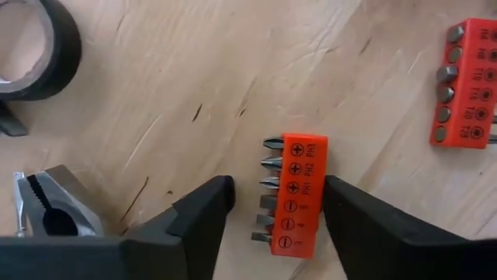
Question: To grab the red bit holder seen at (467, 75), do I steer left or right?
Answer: My answer: right.

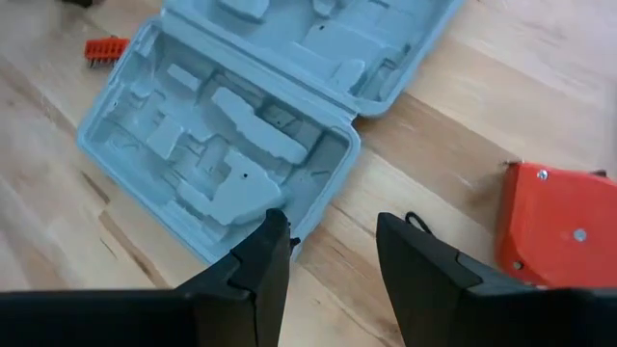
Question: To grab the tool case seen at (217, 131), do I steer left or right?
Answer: My answer: left.

